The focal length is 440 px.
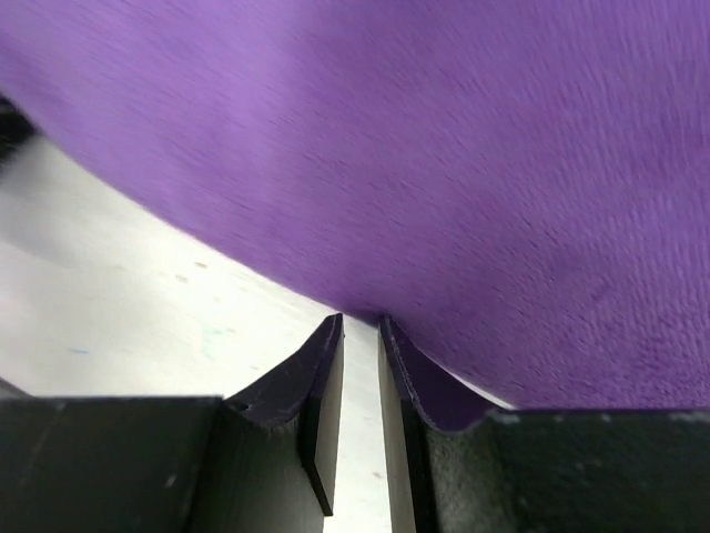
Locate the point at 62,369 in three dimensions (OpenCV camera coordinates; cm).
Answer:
(-18.9, 6.0, 27.1)

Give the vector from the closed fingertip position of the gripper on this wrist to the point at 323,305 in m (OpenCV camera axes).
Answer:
(-0.014, -0.006, 0.015)

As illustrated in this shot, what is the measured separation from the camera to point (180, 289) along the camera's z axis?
0.625 ft

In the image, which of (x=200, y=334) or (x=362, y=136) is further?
(x=200, y=334)

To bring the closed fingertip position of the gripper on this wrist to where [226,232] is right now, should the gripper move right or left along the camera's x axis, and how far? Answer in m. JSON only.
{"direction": "left", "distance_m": 0.049}

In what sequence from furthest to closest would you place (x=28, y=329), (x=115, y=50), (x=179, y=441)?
(x=28, y=329) > (x=115, y=50) > (x=179, y=441)

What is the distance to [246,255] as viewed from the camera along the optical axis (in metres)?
0.164

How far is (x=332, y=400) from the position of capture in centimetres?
9.4

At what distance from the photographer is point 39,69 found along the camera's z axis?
15.7 cm

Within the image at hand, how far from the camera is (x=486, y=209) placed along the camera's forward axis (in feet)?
0.400

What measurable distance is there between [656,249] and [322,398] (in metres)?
0.093

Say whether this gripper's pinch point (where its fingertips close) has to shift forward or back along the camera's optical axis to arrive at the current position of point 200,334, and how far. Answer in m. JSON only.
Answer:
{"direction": "forward", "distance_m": 0.051}

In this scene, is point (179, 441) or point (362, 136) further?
point (362, 136)

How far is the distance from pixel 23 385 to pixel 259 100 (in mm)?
305

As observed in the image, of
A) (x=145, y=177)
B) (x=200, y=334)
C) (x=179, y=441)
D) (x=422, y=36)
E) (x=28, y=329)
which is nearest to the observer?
(x=179, y=441)

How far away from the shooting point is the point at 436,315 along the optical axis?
0.146 meters

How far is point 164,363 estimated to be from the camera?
224mm

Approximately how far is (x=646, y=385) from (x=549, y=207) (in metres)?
0.064

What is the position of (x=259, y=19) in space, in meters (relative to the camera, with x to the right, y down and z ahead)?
(-0.029, -0.070, 0.118)

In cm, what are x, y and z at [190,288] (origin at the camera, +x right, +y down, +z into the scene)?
(-7.5, 0.6, 18.7)

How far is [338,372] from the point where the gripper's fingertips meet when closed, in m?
0.038

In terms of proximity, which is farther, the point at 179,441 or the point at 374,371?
the point at 374,371

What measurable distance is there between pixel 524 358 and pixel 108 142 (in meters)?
0.168

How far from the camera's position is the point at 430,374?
93 mm

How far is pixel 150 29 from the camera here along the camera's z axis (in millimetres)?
132

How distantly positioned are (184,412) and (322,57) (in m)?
0.108

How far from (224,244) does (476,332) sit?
98mm
